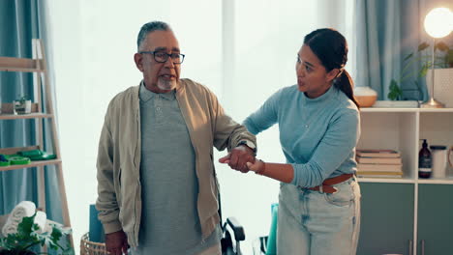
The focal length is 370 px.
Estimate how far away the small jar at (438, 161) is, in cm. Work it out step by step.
Edges: (438, 145), (438, 178)
Actual size ≈ 21.0 cm
Apparent size = 178 - 145 = 33 px
Depth = focal length × actual size / apparent size = 370 × 21.0 / 33 = 235.5 cm
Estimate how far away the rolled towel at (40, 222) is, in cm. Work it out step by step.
Edges: (40, 210), (40, 232)
Actual size ≈ 13.0 cm
Apparent size = 232 - 210 = 22 px
Depth = focal length × actual size / apparent size = 370 × 13.0 / 22 = 218.6 cm
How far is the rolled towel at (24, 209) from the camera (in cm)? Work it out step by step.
Edges: (8, 218), (36, 206)
Actual size ≈ 17.8 cm
Apparent size = √((36 - 8)² + (218 - 206)²) = 30 px
Depth = focal length × actual size / apparent size = 370 × 17.8 / 30 = 219.5 cm
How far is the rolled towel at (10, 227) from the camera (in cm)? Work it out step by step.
Edges: (0, 227), (17, 227)
Actual size ≈ 9.9 cm
Apparent size = 17 - 0 = 17 px
Depth = focal length × actual size / apparent size = 370 × 9.9 / 17 = 215.5 cm
